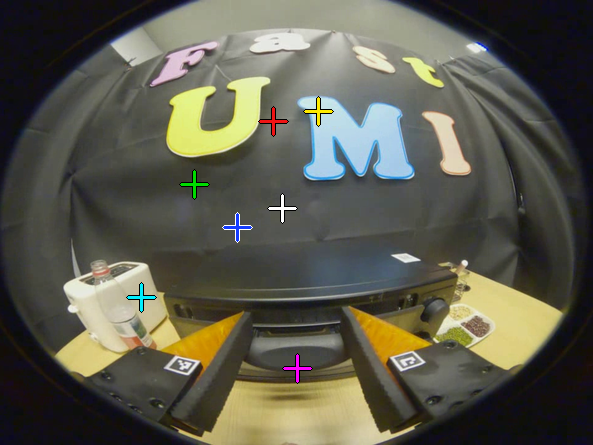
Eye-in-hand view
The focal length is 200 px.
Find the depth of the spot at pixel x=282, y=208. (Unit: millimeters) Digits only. 530
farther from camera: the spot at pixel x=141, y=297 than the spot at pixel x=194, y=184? no
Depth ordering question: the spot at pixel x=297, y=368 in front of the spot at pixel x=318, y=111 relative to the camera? yes
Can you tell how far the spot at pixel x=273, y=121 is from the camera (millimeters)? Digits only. 527
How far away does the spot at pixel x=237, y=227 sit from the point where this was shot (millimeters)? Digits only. 525
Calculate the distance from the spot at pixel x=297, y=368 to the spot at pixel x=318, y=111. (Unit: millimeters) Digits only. 673
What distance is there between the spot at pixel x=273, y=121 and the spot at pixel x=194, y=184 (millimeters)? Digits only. 316
